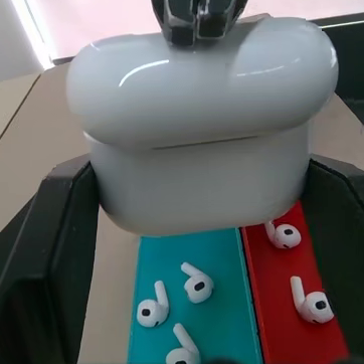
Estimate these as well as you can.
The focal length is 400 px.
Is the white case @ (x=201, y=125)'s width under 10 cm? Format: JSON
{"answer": true}

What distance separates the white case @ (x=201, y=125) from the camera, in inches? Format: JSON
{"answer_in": 2.9}

